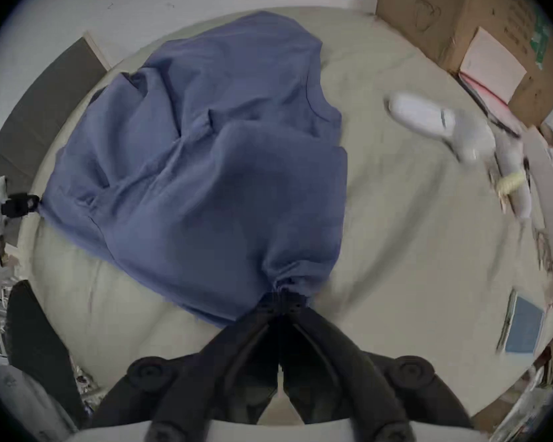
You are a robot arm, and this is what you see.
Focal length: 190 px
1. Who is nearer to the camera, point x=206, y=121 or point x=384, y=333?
point x=384, y=333
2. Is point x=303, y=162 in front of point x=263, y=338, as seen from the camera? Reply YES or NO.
NO
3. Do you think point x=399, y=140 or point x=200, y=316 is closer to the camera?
point x=200, y=316
